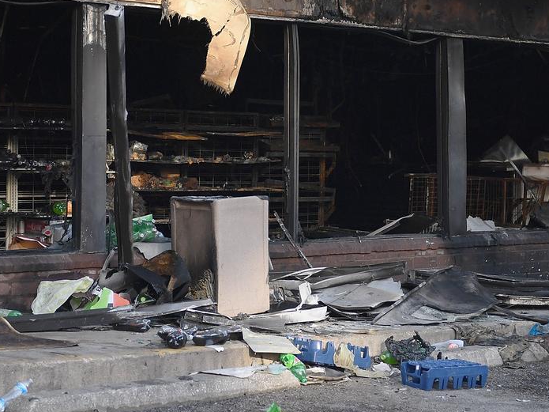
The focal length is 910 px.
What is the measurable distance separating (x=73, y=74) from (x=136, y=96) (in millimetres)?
4783

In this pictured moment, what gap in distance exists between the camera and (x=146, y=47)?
13231 mm

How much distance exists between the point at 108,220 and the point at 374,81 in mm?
7590

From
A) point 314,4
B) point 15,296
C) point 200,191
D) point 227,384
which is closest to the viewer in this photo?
point 227,384

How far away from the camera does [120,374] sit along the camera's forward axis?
640 centimetres

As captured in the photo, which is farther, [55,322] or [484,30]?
[484,30]

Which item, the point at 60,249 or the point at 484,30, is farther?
the point at 484,30

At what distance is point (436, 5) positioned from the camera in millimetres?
10601

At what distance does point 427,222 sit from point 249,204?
3.88 m

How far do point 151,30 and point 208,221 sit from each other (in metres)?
5.66

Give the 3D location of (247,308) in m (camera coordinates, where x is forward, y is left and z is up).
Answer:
(8.11, 0.24, -0.91)

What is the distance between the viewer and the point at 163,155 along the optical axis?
1270 centimetres

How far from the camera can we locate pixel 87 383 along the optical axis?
20.5 ft

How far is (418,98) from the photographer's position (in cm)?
1581

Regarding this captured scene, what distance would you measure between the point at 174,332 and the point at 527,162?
759 cm

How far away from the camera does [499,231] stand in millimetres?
11391

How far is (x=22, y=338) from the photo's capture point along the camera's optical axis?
6747mm

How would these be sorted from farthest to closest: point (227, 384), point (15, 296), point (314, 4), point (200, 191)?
point (200, 191) → point (314, 4) → point (15, 296) → point (227, 384)

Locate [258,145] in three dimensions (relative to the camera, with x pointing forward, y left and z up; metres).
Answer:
(13.66, 0.24, 0.91)

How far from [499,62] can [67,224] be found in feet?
28.0

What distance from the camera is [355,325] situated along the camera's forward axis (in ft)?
26.9

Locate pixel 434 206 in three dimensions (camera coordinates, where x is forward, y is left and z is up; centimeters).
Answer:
(1349, -237, -1)

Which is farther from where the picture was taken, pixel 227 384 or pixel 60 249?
pixel 60 249
